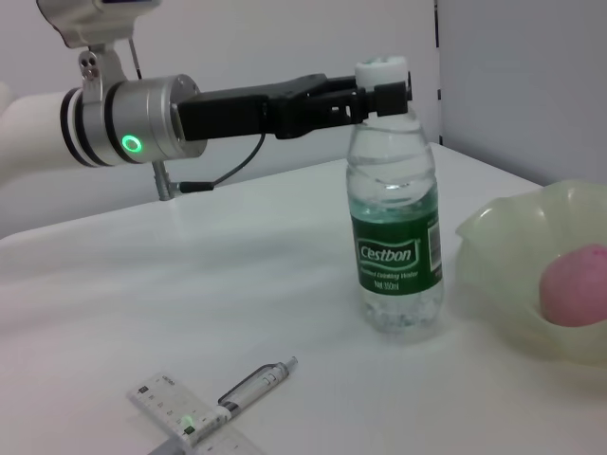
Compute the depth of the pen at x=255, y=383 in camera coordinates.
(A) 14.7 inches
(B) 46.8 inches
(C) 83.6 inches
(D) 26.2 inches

A

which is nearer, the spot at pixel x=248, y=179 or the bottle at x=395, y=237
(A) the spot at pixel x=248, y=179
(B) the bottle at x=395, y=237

B

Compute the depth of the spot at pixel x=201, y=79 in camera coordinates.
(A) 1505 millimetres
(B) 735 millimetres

B

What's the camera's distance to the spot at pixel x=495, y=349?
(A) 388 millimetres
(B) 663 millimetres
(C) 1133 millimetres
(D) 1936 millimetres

A

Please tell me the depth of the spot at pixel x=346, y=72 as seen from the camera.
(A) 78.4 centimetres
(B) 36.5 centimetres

A

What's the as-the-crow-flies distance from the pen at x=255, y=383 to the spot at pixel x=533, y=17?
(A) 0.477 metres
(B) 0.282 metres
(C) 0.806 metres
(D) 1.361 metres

A

